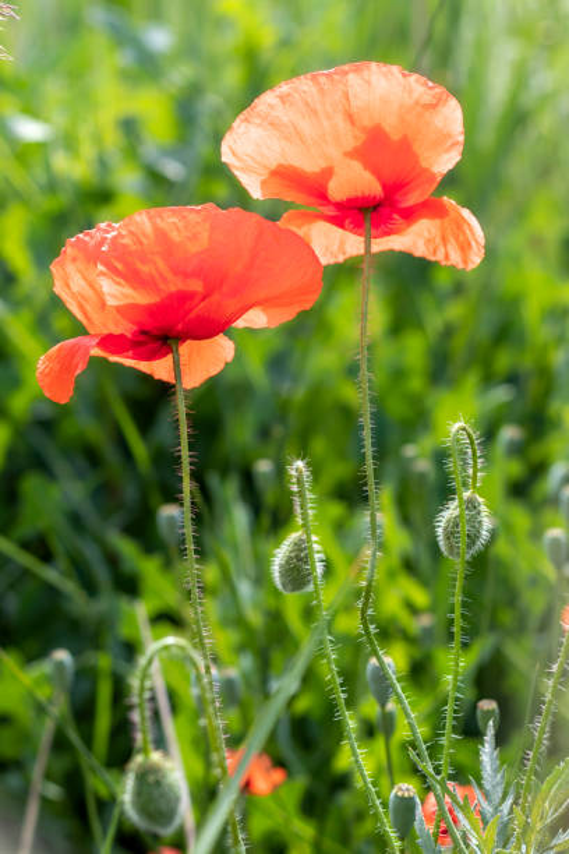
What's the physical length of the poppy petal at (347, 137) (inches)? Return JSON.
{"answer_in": 2.3}
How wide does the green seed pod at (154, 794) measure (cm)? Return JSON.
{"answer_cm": 1.6}
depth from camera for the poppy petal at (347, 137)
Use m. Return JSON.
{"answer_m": 0.408}
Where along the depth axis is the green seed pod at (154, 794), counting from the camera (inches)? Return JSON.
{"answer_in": 17.9}
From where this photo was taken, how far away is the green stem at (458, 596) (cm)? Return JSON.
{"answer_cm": 41.7}
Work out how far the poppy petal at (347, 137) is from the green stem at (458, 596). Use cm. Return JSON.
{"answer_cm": 11.4}
